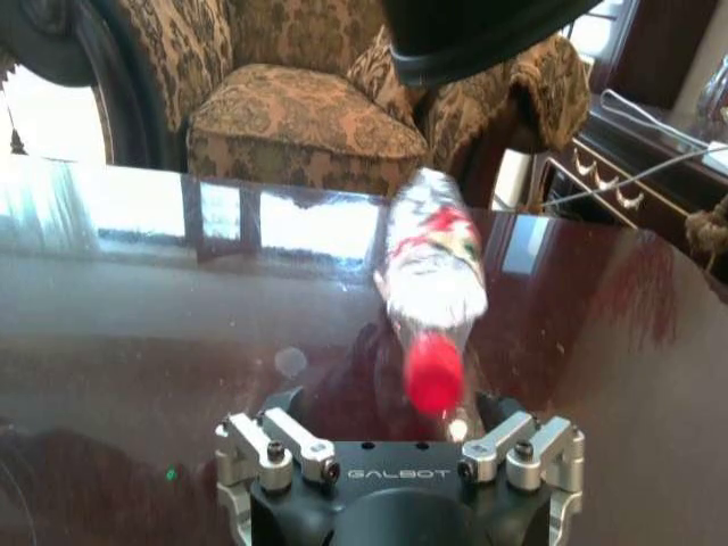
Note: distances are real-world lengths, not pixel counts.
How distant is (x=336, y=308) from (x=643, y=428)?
221 millimetres

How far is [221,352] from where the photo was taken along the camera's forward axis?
23.1 centimetres

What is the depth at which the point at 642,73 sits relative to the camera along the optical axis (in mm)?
1771

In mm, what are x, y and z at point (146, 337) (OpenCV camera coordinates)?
(-137, 26, 228)

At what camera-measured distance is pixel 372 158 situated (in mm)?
804

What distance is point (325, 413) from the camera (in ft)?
0.71

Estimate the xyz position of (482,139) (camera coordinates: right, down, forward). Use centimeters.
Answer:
(26.1, -24.0, 83.6)

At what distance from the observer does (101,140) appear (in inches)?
30.20

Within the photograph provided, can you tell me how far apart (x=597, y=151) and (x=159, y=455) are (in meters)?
1.46

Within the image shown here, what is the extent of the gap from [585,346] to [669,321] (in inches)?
5.06

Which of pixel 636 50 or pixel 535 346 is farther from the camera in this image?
pixel 636 50

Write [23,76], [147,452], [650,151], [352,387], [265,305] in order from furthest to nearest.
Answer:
[650,151]
[23,76]
[265,305]
[352,387]
[147,452]

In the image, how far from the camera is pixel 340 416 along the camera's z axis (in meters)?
0.21

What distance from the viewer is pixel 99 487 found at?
163 mm

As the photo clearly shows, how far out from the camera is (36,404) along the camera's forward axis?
18.5cm

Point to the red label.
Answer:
(432,273)

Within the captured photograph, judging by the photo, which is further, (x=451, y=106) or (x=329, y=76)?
(x=329, y=76)

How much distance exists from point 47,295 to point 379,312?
225 millimetres
